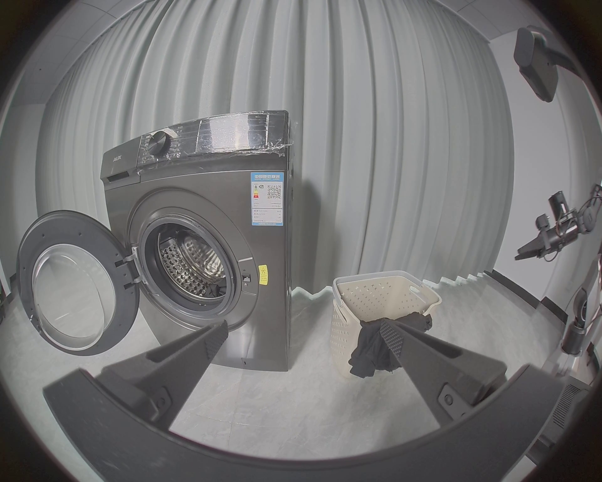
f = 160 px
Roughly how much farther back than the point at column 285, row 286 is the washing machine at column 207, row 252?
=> by 11.1 in
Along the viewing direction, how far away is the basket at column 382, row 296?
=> It's 27.5 in away.
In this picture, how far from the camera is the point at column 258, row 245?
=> I'd estimate 14.1 in.
